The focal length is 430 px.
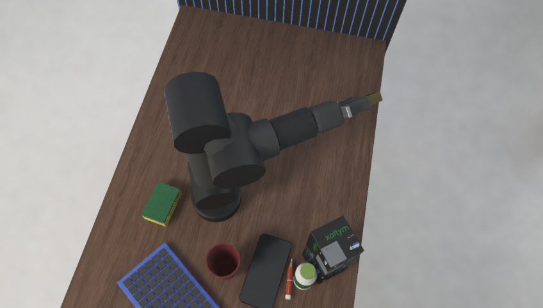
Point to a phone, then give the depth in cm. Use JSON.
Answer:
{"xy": [265, 272], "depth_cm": 95.3}

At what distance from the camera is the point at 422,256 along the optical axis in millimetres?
1706

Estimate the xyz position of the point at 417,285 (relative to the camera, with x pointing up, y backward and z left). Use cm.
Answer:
(-50.5, -165.7, -56.2)

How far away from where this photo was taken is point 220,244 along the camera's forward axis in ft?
2.924

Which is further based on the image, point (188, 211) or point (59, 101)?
point (59, 101)

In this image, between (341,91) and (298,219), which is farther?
(341,91)

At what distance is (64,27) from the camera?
2162 millimetres

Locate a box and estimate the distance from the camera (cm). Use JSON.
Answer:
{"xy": [332, 249], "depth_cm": 78.8}

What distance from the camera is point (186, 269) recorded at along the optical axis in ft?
3.105

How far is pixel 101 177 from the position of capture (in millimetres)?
1825

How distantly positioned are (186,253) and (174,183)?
0.174 meters

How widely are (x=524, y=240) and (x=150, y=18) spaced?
6.533 ft

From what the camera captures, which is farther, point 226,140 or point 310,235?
point 310,235

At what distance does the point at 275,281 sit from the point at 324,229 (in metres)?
0.218

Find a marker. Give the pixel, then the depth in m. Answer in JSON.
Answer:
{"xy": [289, 281], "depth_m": 0.941}

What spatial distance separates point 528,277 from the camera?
1.678 metres

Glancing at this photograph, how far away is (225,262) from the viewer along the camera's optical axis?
37.98 inches

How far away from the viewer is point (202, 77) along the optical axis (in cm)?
65.6

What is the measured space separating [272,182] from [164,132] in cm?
30.8

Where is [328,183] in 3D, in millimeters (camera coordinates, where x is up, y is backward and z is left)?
(-73, -1053, -138)
